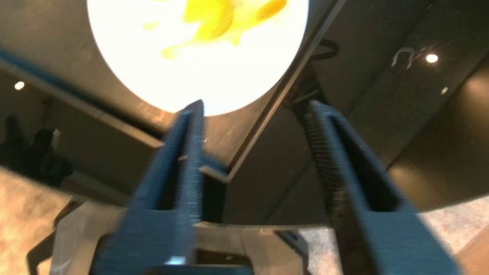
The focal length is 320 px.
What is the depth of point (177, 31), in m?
0.217
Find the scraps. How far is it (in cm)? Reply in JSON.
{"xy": [206, 5], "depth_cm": 20.8}
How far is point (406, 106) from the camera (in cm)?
23.4
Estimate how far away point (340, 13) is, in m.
0.214
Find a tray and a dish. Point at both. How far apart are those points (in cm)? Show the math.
Tray: at (10, 5), depth ≈ 23.1 cm
Dish: at (197, 71), depth ≈ 21.8 cm
Difference across the image ≈ 14.6 cm
Depth difference = 23.1 - 21.8 = 1.3 cm
Straight-line distance = √(difference across the image² + depth difference²) = √(14.6² + 1.3²) = 14.7 cm
